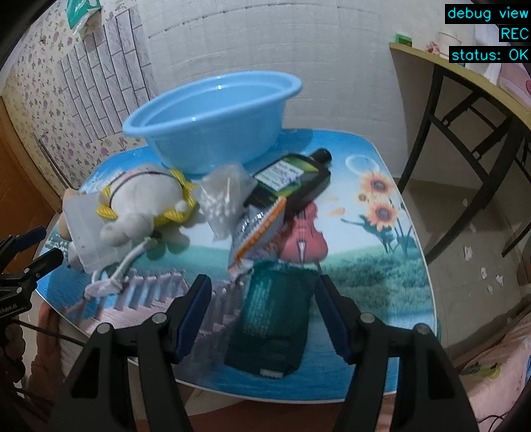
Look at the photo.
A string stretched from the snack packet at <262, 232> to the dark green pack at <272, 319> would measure 61mm.
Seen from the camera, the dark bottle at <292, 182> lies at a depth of 192mm.
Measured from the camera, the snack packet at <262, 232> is 145mm away.
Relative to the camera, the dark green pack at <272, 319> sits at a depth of 128mm.
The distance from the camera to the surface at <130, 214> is 128mm.
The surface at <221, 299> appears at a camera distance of 149mm.
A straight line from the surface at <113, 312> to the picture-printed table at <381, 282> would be 242mm long.
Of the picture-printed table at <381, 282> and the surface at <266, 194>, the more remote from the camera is the surface at <266, 194>.
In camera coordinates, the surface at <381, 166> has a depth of 236mm.
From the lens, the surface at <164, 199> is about 170mm away.
